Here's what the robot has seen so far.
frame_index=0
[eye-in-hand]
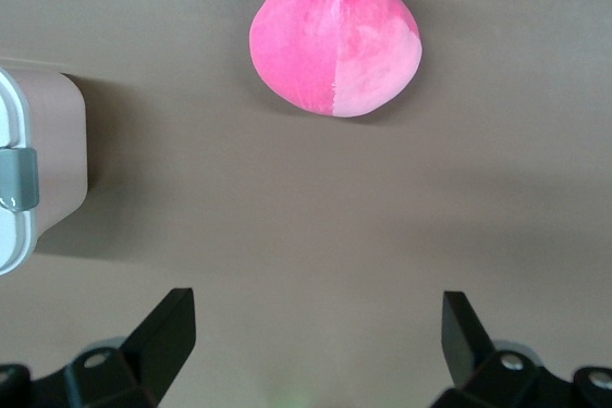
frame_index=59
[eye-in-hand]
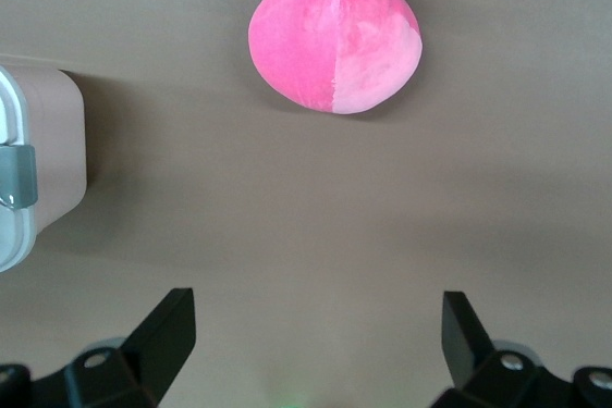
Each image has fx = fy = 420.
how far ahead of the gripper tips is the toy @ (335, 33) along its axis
About 0.237 m.
